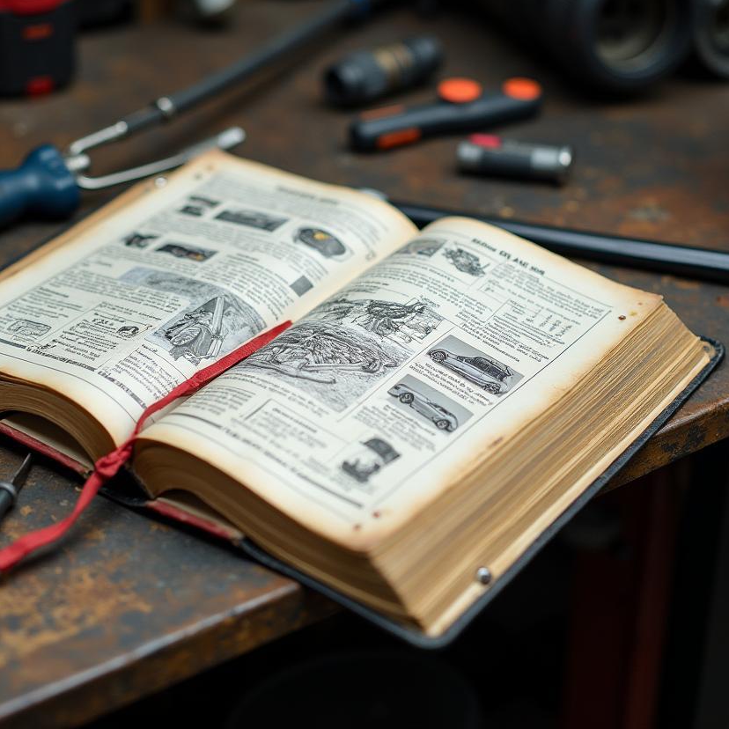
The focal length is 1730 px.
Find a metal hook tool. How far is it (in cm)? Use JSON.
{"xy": [15, 195], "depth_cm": 97.4}
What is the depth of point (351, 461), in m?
0.759
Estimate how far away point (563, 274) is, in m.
0.870
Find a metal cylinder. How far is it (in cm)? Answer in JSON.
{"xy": [381, 70], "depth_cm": 112.6}
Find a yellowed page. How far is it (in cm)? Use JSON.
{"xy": [405, 378], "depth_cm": 80.0}
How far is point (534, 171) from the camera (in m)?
1.032
